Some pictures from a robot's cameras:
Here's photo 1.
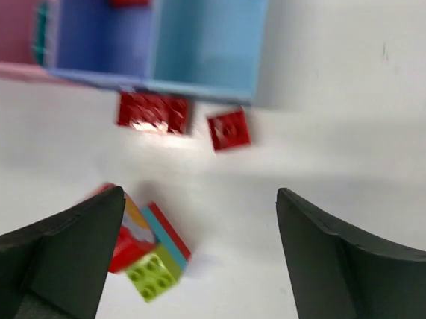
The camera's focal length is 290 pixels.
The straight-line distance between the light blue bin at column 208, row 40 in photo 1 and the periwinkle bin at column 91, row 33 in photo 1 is 100 mm.
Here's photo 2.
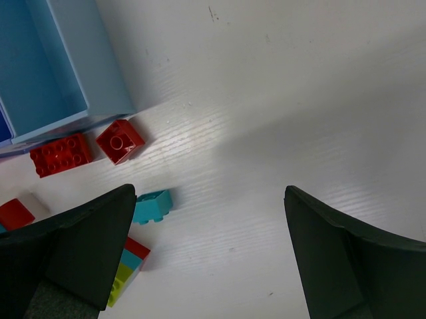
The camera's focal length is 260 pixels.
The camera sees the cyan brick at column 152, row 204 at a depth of 241 mm.
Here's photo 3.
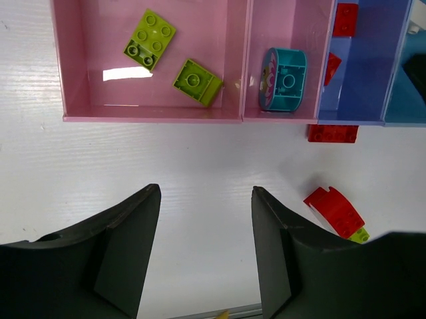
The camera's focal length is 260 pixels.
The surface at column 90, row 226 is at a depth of 86 mm.
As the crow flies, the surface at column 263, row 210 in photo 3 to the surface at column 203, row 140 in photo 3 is 212 mm.
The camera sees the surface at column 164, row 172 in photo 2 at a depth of 266 mm.
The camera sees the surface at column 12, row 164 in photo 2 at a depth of 296 mm.
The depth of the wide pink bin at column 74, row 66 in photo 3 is 226 mm.
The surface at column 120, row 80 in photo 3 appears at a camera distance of 272 mm.
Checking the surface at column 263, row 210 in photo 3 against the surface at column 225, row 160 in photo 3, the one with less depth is the surface at column 263, row 210 in photo 3.
